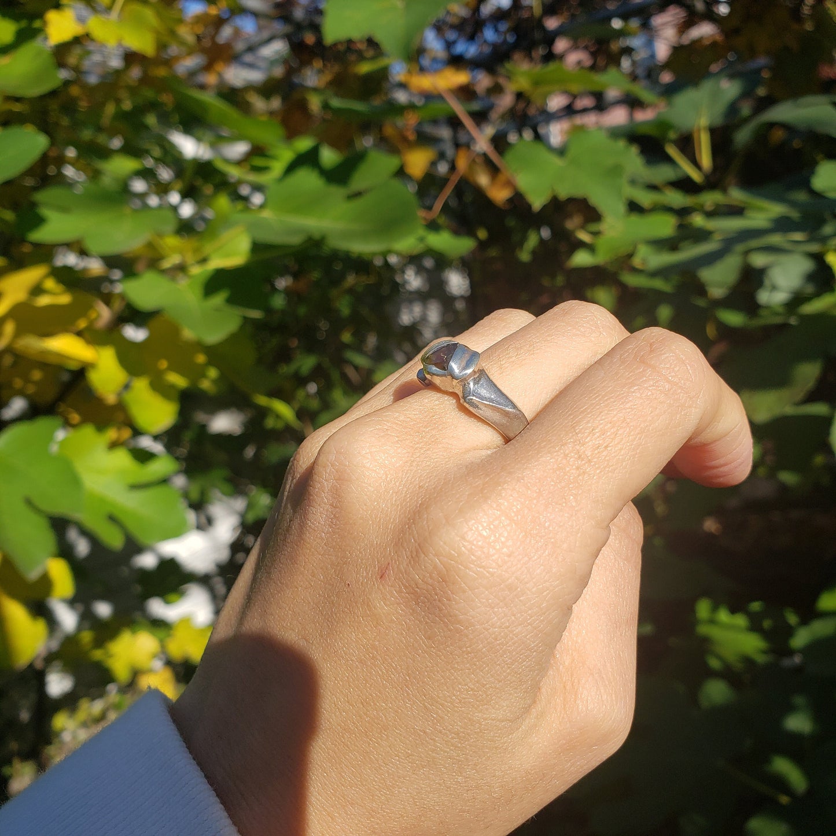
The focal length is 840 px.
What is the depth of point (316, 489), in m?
0.345
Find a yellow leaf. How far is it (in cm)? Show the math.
Location: (56, 349)
Edges: (11, 343), (98, 355)
Size in pixels = √((98 - 11)² + (355 - 343)²) = 88 px
Physical size ≈ 5.0 cm
Depth = focal length · physical size / size in pixels = 840 · 5.0 / 88 = 47.7 cm
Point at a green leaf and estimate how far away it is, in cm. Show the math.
Location: (332, 214)
Edges: (234, 216), (418, 219)
Size in pixels = √((418 - 234)² + (219 - 216)²) = 184 px
Physical size ≈ 10.7 cm
Depth = focal length · physical size / size in pixels = 840 · 10.7 / 184 = 48.8 cm
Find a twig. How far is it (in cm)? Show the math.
Location: (475, 133)
Edges: (434, 81), (516, 186)
Size in pixels = √((516 - 434)² + (186 - 81)²) = 133 px
Physical size ≈ 9.0 cm
Depth = focal length · physical size / size in pixels = 840 · 9.0 / 133 = 56.8 cm
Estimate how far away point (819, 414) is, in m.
0.503
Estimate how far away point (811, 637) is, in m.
0.528
